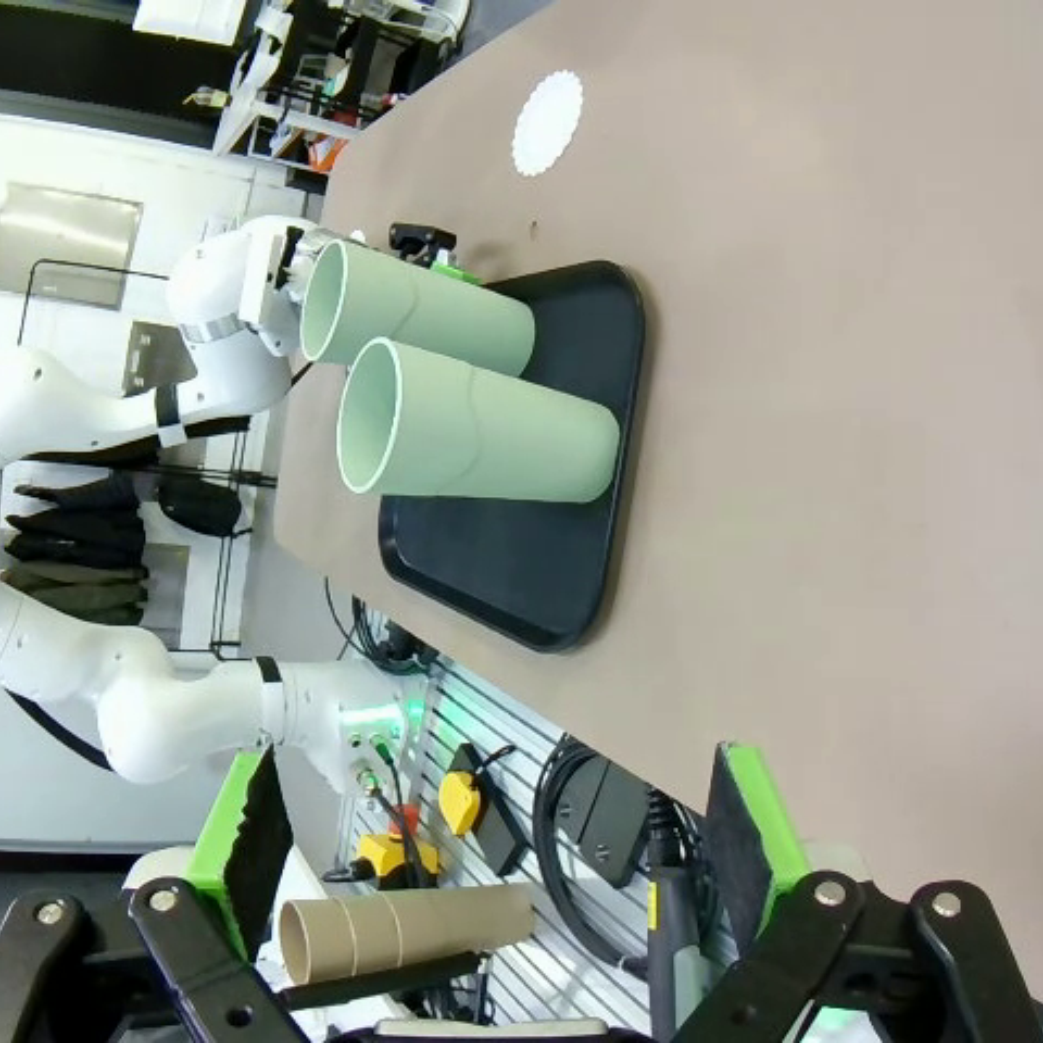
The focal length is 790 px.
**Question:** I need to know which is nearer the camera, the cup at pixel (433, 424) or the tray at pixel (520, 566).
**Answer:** The cup is nearer.

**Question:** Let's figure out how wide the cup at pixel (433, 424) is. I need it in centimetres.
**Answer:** Looks like 7.2 centimetres.

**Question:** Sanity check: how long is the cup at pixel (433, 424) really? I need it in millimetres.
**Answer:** My estimate is 170 millimetres.

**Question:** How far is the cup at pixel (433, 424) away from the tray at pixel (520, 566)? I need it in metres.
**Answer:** Best guess: 0.189 metres.

